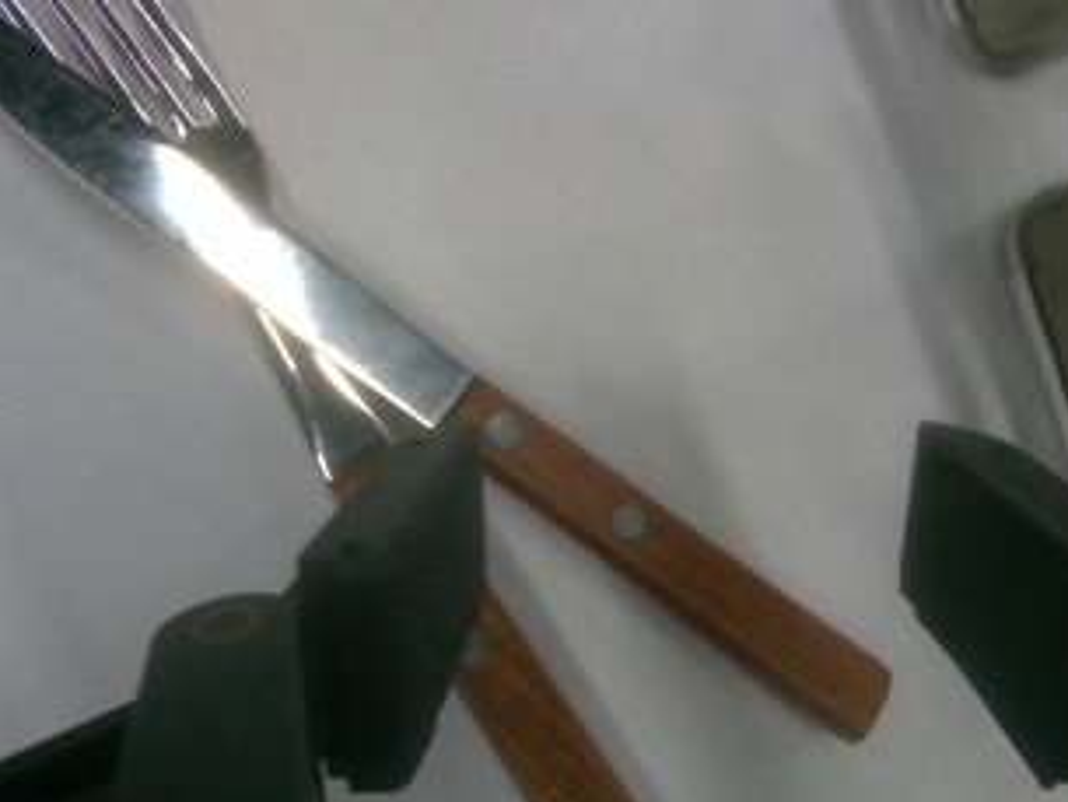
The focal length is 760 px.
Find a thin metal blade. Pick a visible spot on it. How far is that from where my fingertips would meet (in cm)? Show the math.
Where the fingertips would meet: pixel (685, 479), depth ≈ 11.2 cm
Thin metal blade: pixel (113, 152), depth ≈ 12.2 cm
Forward = object depth − fingertip depth = 12.2 − 11.2 = 1.0 cm
Right of the fingertips ≈ -9.2 cm
Down from the fingertips ≈ -5.2 cm
Distance = √(forward² + right² + down²) = √(1.0² + (-9.2)² + (-5.2)²) = 10.6 cm
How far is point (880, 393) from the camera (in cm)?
15.5
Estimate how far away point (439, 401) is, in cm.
13.2
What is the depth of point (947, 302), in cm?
15.7
